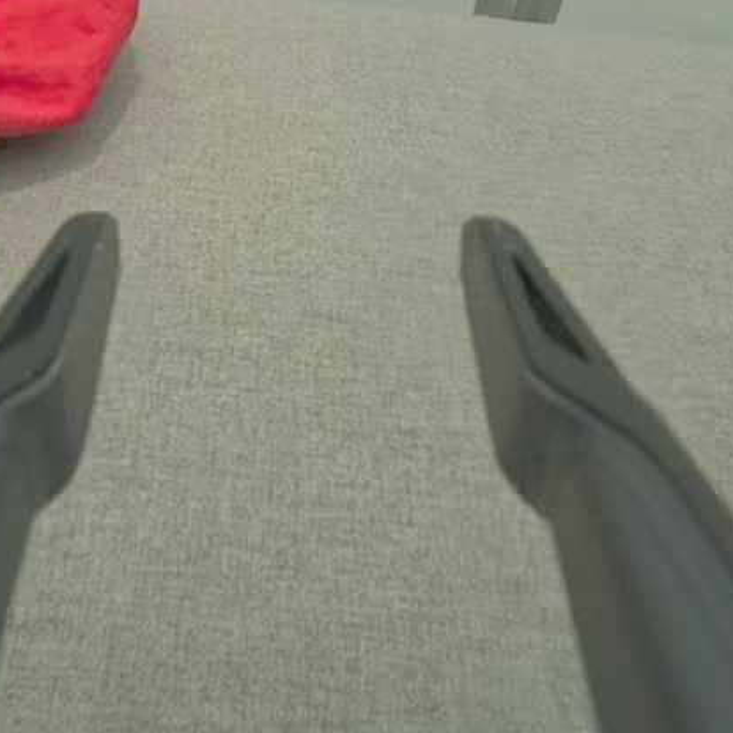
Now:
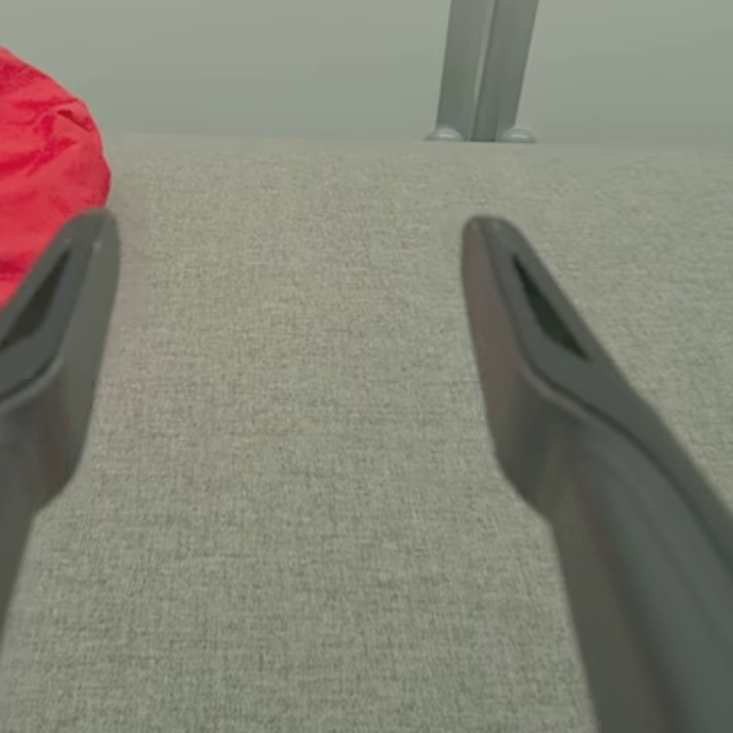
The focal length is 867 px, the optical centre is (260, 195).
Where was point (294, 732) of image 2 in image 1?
[301, 566]
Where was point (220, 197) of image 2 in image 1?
[252, 44]
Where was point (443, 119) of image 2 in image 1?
[482, 9]
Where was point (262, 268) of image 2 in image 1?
[294, 116]
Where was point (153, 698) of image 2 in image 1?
[154, 520]
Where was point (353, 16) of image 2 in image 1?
out of view
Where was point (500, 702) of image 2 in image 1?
[519, 557]
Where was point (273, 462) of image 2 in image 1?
[294, 304]
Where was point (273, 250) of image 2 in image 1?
[306, 100]
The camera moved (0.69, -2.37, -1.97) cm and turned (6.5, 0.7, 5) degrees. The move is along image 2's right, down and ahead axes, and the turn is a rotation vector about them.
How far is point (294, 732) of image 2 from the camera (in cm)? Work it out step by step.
Match in image 1: (301, 566)
Lens distortion: too large to triangulate
Depth by eye ≈ 20.0 cm
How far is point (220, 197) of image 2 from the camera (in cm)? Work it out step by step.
Match in image 1: (252, 44)
Lens distortion: small
With the camera's turn undone = (252, 44) rotated by (-6.5, -0.7, -5) degrees = (233, 145)
Shift in y = 145 - 197 = -52 px
Pixels from centre = 145 - 195 = -50 px
Depth = (focal length · move down - pixels from centre · move ahead) / shift = (867 · (-2.37) - (-50) · (-1.97)) / (-52) = (-2054.79 - 98.5) / (-52) = -2153.29 / (-52) = 41.4 cm
